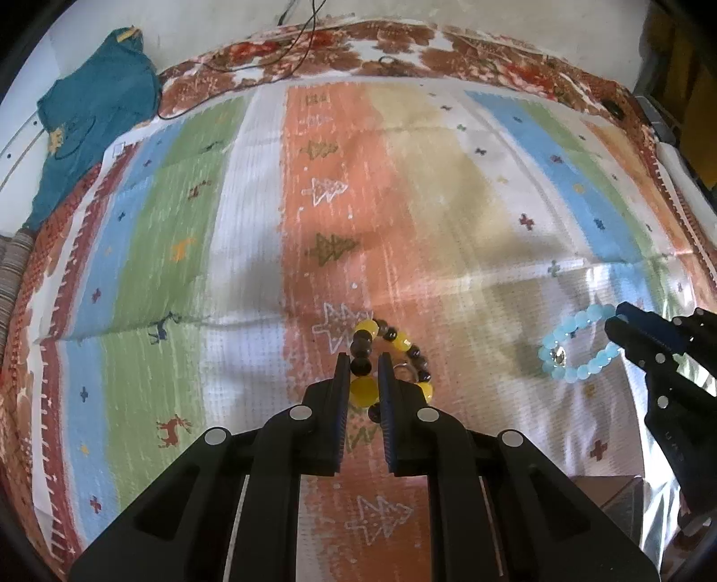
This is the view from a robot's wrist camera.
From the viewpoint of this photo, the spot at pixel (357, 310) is 197 mm away.
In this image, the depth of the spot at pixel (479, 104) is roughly 351 mm.
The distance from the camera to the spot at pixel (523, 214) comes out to 235 mm.
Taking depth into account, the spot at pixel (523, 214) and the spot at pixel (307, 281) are 217 mm apart.
